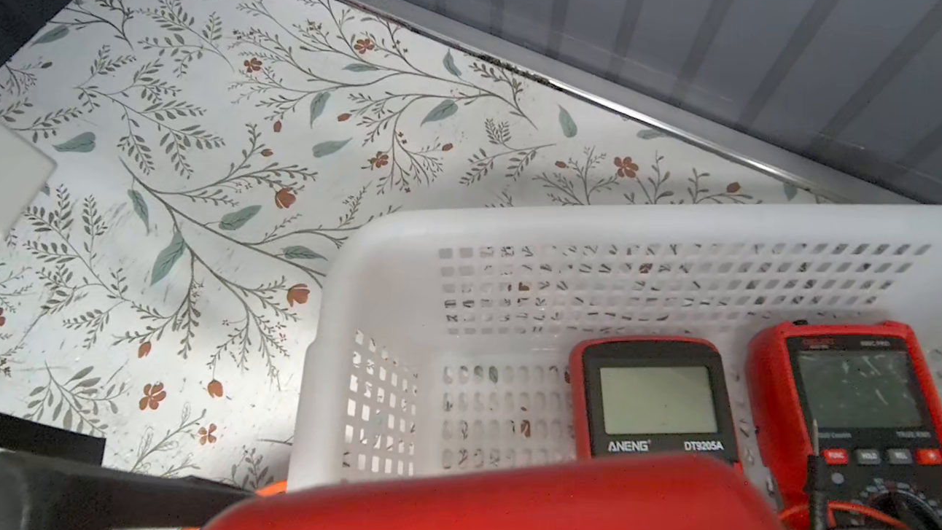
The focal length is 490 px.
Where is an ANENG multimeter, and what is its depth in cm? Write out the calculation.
Pixel: (648, 381)
Endpoints: (573, 396), (727, 400)
Apparent size = √((727 - 573)² + (400 - 396)²) = 154 px
Physical size ≈ 8.5 cm
Depth = focal length · physical size / apparent size = 490 · 8.5 / 154 = 27.0 cm
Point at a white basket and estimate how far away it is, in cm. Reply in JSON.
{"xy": [463, 296], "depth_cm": 27.5}
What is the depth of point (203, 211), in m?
0.363
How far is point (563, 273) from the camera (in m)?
0.266
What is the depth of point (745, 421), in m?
0.303
